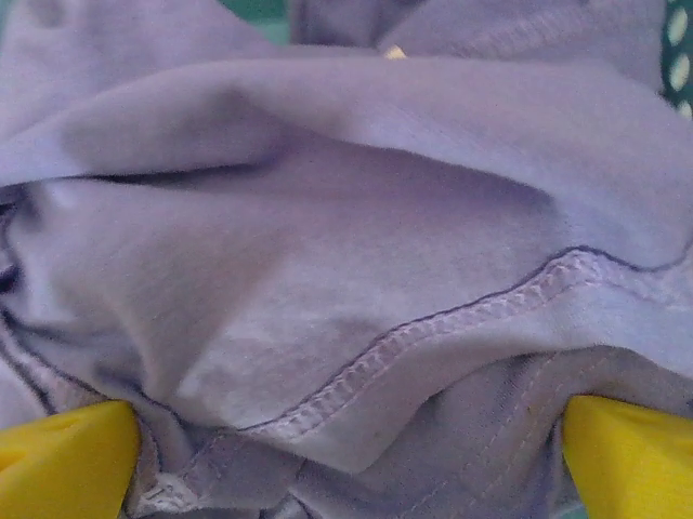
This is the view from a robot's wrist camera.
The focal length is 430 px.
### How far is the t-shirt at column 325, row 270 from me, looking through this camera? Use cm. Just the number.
7.9

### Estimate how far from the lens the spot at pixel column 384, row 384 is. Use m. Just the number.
0.080

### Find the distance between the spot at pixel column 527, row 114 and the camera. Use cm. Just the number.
7.1

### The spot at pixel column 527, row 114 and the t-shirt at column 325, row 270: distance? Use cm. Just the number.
4.4

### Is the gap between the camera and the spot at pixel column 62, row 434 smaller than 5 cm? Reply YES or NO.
NO

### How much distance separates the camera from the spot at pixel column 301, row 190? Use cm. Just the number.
8.5

